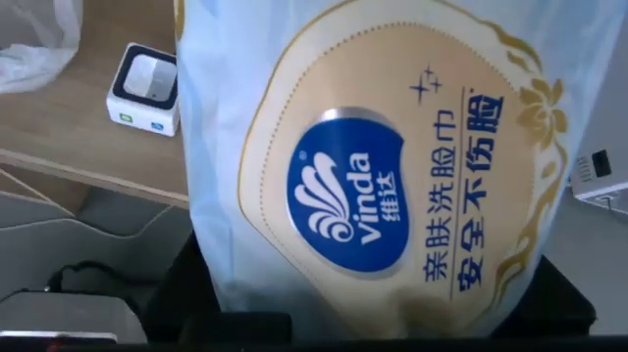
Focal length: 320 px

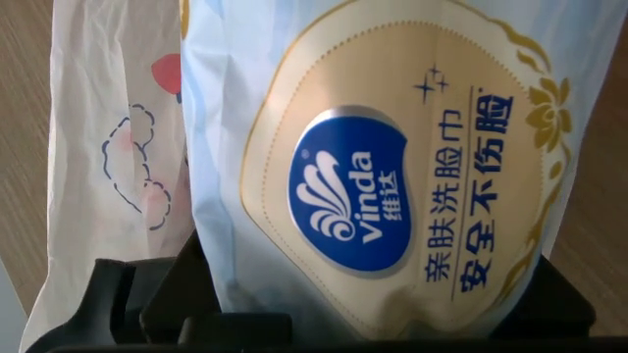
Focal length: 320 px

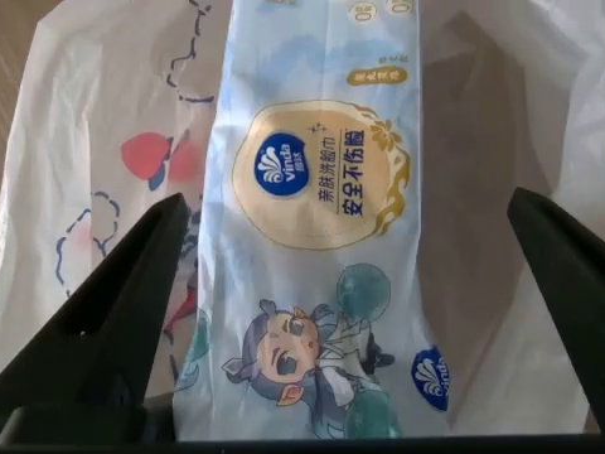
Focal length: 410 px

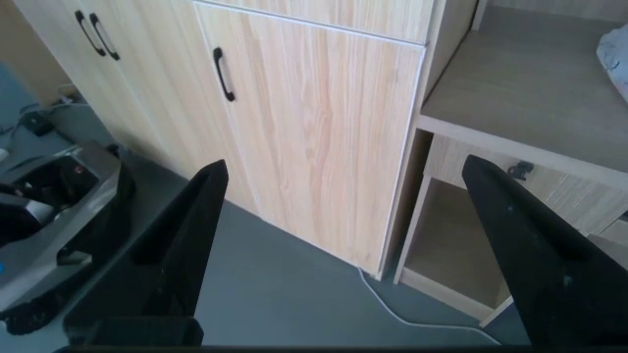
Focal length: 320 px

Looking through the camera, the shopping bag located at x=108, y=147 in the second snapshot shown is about 180 millimetres away.
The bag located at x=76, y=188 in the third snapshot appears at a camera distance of 200 millimetres.
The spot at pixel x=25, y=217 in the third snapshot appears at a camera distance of 187 millimetres.
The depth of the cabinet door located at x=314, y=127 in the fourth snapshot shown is 641 millimetres.
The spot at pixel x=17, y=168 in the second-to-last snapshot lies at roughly 184 millimetres from the camera.
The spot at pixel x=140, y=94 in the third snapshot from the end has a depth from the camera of 190 millimetres.
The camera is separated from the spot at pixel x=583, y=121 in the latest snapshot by 482 millimetres.
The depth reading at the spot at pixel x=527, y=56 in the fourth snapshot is 593 millimetres.
